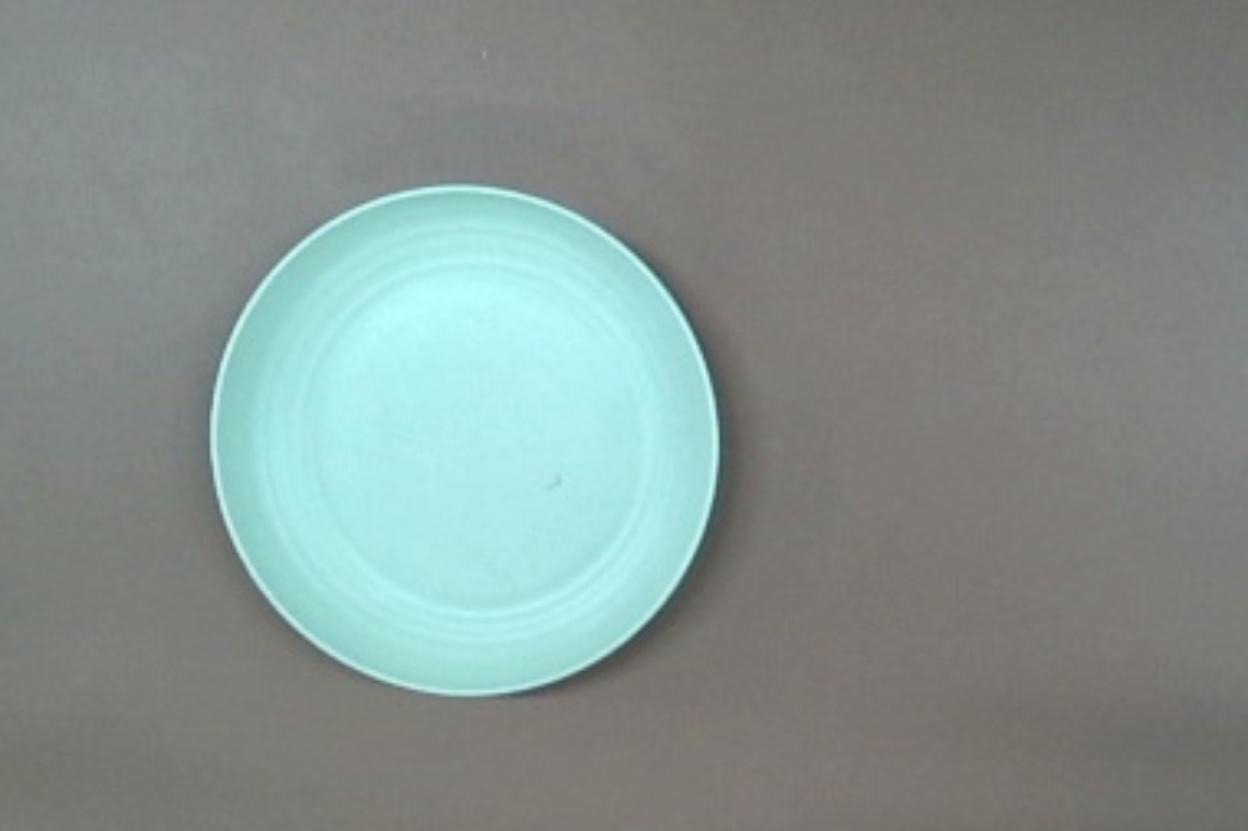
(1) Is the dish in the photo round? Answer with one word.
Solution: Yes
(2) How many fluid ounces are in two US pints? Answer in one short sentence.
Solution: Two US pints are 32 US fluid ounces.
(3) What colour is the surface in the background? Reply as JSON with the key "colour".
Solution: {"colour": "greyish brown"}
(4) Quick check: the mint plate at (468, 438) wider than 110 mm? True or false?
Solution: true
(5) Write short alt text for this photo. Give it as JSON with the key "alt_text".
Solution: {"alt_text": "An empty round plate seen from above on a plain surface"}
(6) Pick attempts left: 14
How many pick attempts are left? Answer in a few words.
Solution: 14 pick attempts
